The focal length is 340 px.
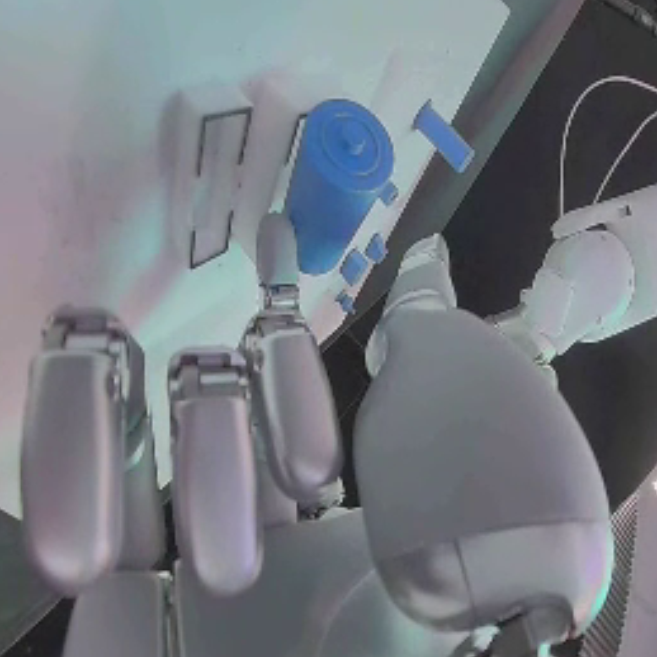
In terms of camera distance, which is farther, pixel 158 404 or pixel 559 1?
pixel 559 1

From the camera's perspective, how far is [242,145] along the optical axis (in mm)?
107

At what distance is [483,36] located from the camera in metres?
0.210

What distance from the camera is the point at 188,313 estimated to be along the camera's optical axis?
16.8cm

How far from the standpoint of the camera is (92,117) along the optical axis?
0.232 ft

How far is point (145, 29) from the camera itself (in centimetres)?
6.6

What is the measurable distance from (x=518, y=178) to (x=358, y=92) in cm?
61.6

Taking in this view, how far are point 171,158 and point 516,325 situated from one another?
311 mm

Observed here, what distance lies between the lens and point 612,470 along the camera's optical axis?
2.738 ft

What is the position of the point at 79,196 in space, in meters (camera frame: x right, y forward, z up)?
(-0.073, 0.081, 0.030)

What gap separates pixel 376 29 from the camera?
0.423ft

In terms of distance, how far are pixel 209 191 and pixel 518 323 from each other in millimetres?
296

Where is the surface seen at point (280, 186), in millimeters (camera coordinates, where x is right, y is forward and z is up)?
(-20, 131, 45)

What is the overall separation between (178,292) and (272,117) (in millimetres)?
80

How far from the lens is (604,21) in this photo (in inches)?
15.07

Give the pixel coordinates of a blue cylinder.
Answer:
(336,178)

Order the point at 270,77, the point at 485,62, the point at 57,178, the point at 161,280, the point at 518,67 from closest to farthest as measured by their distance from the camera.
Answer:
1. the point at 57,178
2. the point at 270,77
3. the point at 161,280
4. the point at 485,62
5. the point at 518,67

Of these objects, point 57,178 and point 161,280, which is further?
point 161,280
